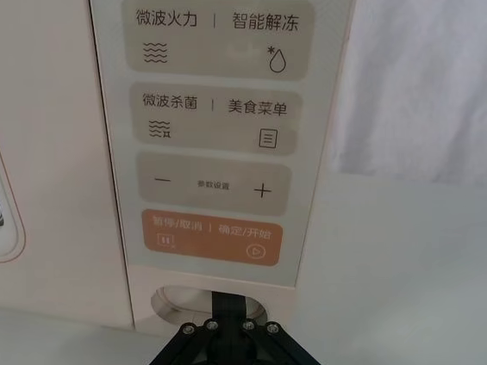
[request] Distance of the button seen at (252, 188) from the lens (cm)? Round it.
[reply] 13 centimetres
